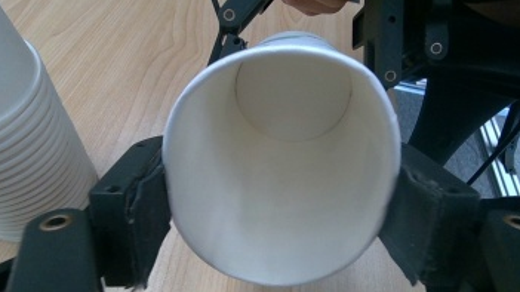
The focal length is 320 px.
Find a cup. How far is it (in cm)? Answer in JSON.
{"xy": [280, 163], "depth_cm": 13.8}
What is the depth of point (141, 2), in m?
0.346
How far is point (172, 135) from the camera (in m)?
0.088
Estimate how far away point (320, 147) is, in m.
0.140
